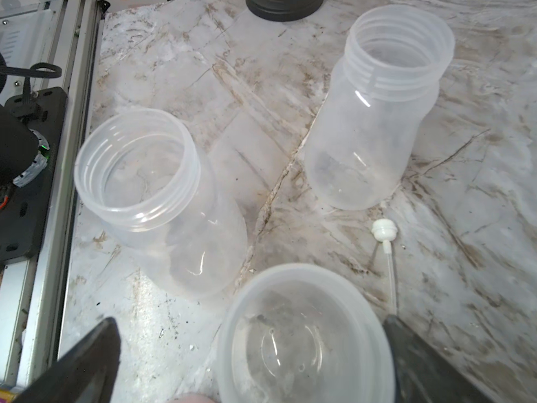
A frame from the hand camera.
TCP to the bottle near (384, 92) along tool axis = 80 mm
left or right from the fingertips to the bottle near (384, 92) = Right
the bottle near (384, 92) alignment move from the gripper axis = Right by 66 mm, up by 61 mm
